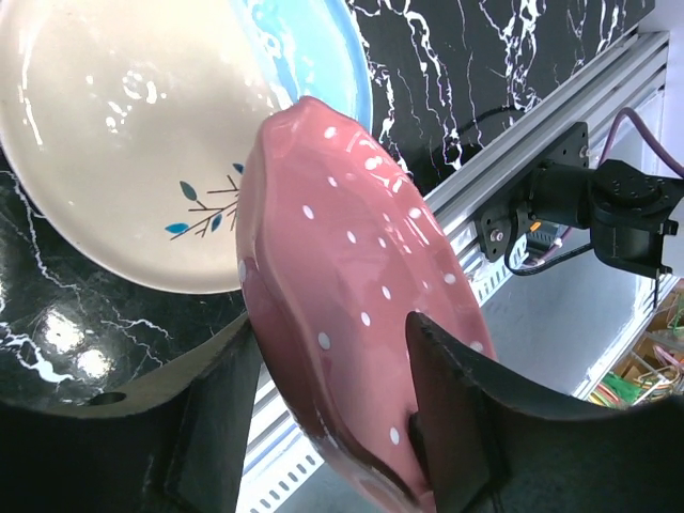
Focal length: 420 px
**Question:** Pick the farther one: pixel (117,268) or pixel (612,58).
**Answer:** Pixel (612,58).

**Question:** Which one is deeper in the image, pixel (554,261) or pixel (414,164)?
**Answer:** Pixel (554,261).

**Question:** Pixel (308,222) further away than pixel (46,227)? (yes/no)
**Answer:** No.

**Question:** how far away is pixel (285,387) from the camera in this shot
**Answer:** 11.8 centimetres.

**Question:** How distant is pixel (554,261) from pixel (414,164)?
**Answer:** 19.7 centimetres.

